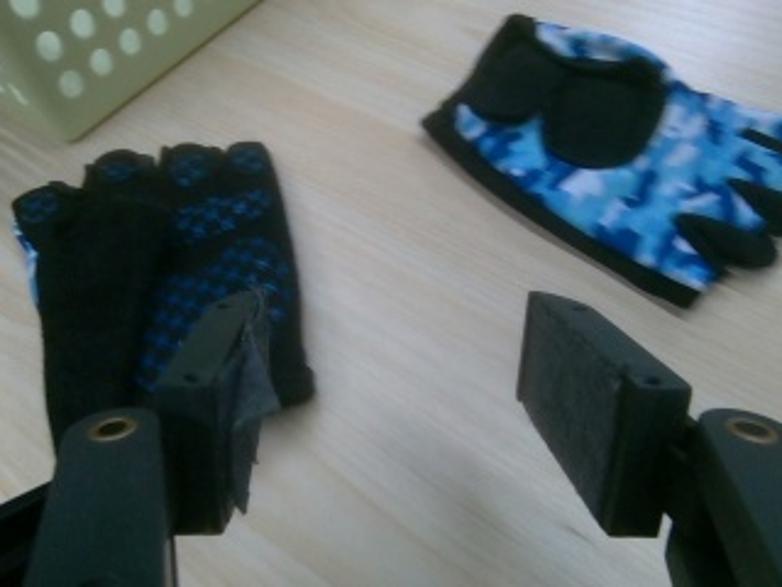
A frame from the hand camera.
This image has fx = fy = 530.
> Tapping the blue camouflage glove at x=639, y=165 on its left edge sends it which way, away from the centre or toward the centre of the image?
away from the centre
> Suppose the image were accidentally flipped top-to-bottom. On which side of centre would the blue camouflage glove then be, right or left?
right
